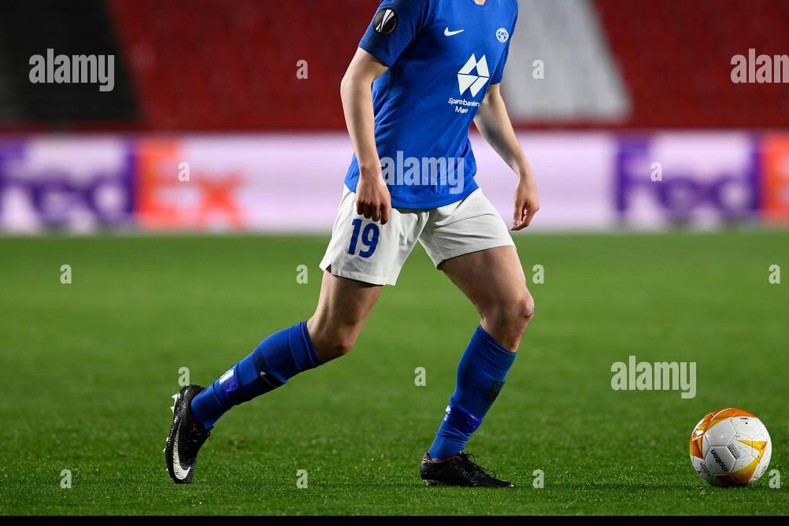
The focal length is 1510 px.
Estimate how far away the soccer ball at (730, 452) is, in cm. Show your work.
Endpoints: (688, 447), (772, 447)
True span ≈ 30.1 cm
Span in pixels = 772 - 688 = 84 px
Distance from the camera = focal length × true span / span in pixels = 1510 × 30.1 / 84 = 541.1 cm
